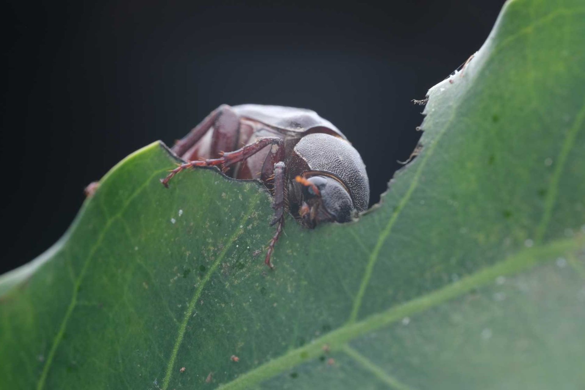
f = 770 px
### Work out how far the beetle near x=281, y=162 is from the camera's viewpoint. (in centimetres)
about 4.2 centimeters

### Report the depth value at the point at x=97, y=213. (in centimetres)
about 3.4 centimeters

### i need the depth for the point at x=486, y=95
(in centimetres)
about 3.0 centimeters

### Guess how far the point at x=544, y=226 is from the lens. (in centimetres)
about 2.8 centimeters

### What's the camera's distance to the point at x=540, y=114, in centimetres?
about 2.9 centimeters

